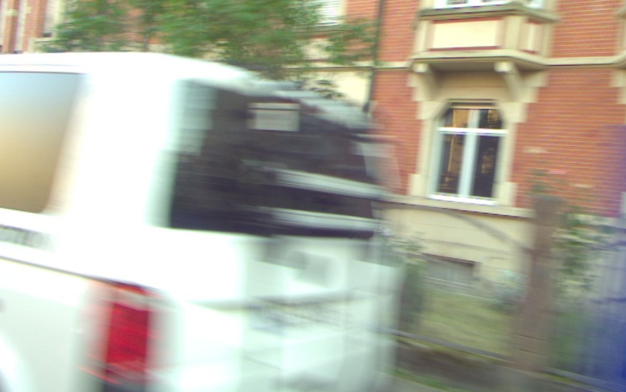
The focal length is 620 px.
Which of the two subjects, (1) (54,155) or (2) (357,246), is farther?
(2) (357,246)

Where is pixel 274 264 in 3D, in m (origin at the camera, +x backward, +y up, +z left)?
(-2.45, -0.26, 0.15)

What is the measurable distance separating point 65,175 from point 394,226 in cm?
141

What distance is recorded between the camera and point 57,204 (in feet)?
7.79

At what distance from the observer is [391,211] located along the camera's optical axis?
325 cm

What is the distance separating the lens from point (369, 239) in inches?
116

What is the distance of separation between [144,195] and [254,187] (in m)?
0.41

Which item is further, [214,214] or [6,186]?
[6,186]

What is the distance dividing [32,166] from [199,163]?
595 mm

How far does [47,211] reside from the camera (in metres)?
2.47

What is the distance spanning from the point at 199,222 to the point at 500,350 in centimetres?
497

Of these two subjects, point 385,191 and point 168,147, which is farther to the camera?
point 385,191

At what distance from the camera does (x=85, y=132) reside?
7.86ft

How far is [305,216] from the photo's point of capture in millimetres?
2510

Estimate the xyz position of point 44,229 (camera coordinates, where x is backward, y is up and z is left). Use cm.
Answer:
(-239, -12, 95)

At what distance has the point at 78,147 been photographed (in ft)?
7.83

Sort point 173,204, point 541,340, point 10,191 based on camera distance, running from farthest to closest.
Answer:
point 541,340, point 10,191, point 173,204

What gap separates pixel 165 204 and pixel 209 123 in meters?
0.37

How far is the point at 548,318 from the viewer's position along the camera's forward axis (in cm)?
478

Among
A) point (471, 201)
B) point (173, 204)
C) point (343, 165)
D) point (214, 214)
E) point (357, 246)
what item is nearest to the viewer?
point (173, 204)

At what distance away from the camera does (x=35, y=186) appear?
8.07ft

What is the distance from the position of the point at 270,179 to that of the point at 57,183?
83 centimetres

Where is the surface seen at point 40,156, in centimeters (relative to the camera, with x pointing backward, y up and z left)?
(-256, 14, 102)
